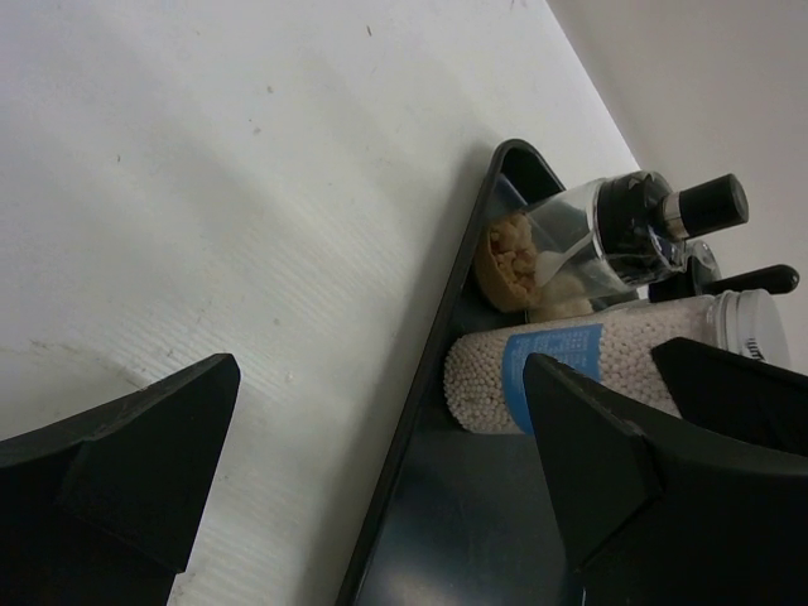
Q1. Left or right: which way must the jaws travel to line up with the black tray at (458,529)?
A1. right

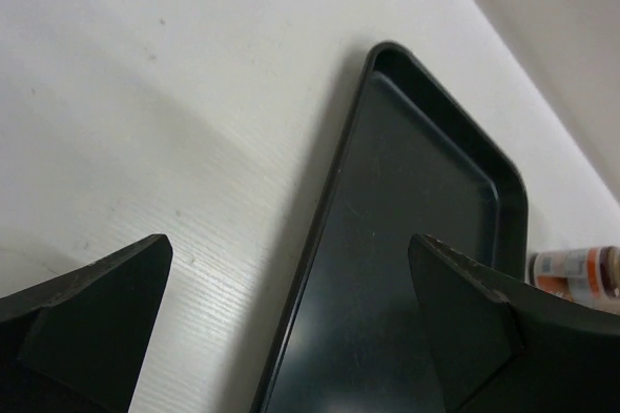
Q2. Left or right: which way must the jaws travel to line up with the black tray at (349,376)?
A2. right

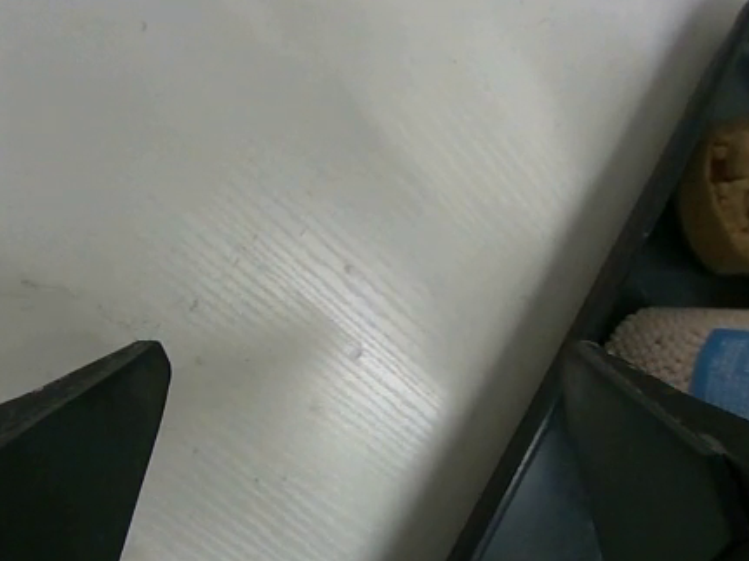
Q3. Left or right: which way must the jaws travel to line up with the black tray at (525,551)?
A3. right

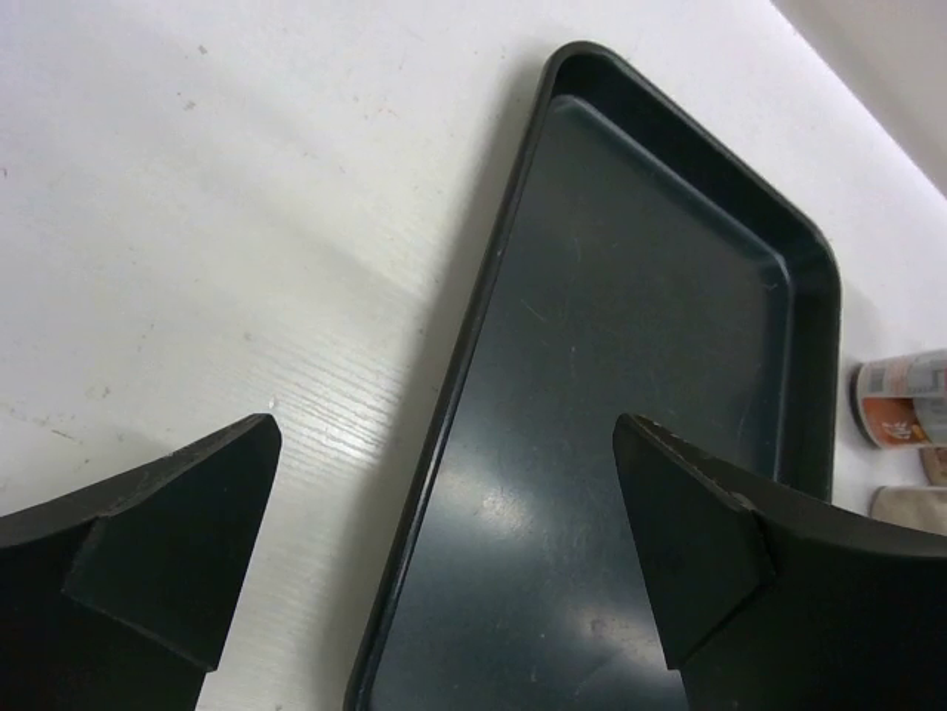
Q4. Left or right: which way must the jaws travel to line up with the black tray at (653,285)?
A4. right

